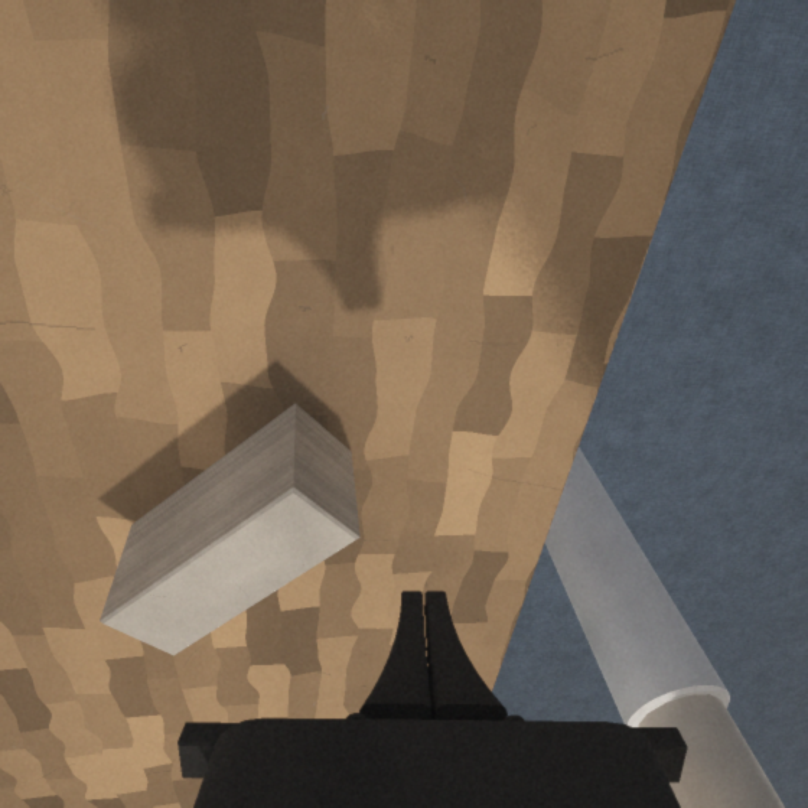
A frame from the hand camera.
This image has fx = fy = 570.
- How big is the gap between the gripper tips and the block at (235, 534)?
- 89 mm.
- how far do the fingers have to go forward to get to pixel (466, 157)
- 82 mm.
- What is the distance between the camera and pixel (618, 254)?
- 244 mm.
- Report pixel (618, 254)'s offset above or below the gripper's aim line in the end effector's frame.
- Up by 99 mm.
- Is pixel (618, 254) positioned to the left or right of the gripper in this frame?
- Right.
- How much farther forward along the tool axis is pixel (370, 87) than the fingertips?
- 70 mm.
- For alignment with pixel (370, 87), is a rightward move of the end effector required? True or false?
- False.
